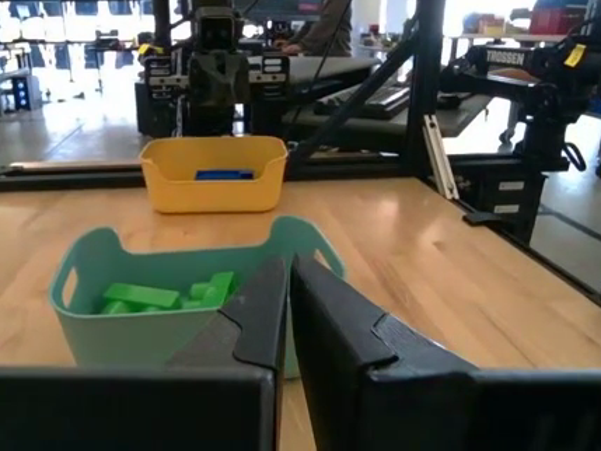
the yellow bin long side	18.9 centimetres
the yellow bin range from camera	69.4 centimetres
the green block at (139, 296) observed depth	35.4 centimetres
